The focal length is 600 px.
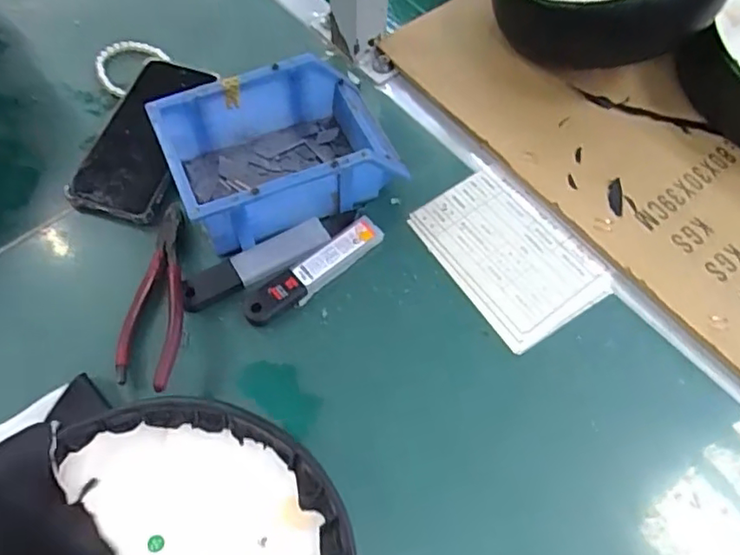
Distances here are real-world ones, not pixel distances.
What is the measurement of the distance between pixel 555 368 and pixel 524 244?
10.9cm

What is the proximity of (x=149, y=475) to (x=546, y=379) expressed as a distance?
28.9 centimetres

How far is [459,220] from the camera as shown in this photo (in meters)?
0.520

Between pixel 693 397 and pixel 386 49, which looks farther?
pixel 386 49

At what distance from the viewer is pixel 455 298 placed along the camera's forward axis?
1.596ft

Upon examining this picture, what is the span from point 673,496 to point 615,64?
0.382m

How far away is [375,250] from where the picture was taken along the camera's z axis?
19.82 inches

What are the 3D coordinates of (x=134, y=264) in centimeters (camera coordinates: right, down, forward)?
(-20.0, -1.1, 50.8)

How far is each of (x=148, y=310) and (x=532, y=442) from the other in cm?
30.5

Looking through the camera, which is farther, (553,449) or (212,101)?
(212,101)

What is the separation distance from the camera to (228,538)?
351mm

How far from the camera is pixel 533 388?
45.7 cm

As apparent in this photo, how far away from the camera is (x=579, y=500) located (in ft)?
1.380

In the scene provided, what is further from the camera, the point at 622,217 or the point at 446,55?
the point at 446,55

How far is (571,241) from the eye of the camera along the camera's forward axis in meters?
0.510

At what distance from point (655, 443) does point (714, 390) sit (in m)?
0.066

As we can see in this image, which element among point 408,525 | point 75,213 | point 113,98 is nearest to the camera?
point 408,525

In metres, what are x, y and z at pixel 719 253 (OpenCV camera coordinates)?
(0.291, -0.020, 0.499)

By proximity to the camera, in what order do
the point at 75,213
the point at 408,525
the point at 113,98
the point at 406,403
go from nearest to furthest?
the point at 408,525
the point at 406,403
the point at 75,213
the point at 113,98

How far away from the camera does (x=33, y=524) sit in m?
0.334

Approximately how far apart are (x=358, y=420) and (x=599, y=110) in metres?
0.372

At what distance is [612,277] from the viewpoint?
0.495 meters

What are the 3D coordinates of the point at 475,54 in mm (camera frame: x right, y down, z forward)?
(104, -219, 588)
